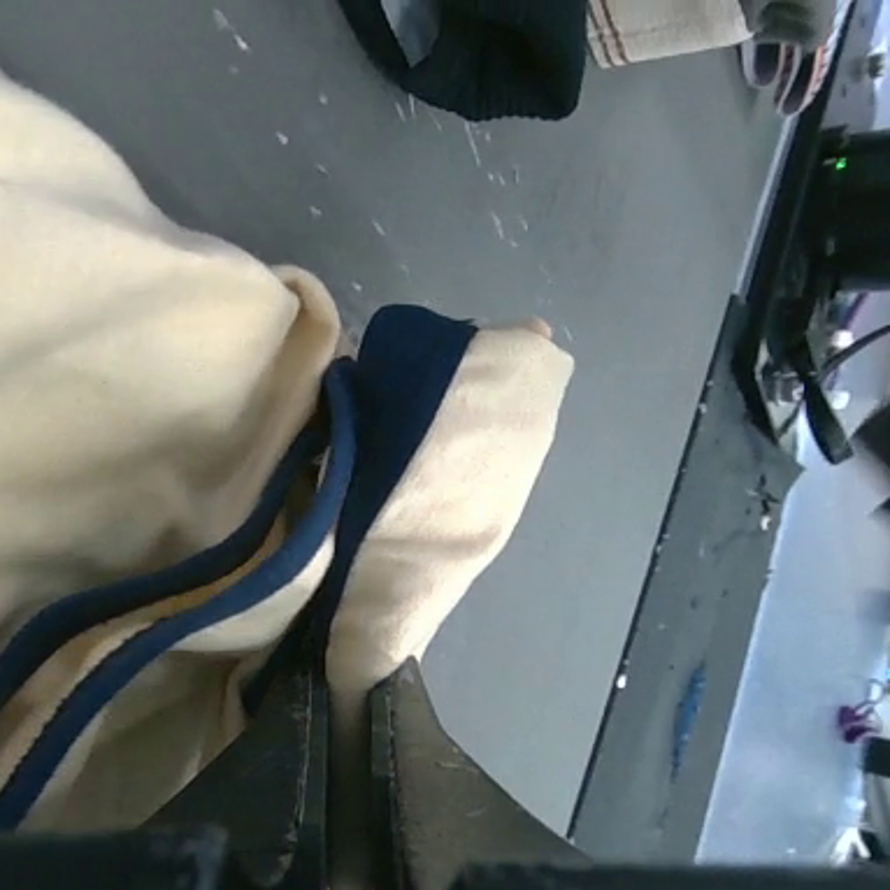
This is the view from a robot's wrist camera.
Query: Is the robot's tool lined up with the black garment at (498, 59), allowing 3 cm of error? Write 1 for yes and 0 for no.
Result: 0
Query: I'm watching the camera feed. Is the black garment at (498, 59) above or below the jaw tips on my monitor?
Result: Above.
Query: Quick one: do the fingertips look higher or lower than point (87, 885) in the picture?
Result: Higher.
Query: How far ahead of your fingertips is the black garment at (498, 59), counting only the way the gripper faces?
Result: Roughly 8.6 cm.
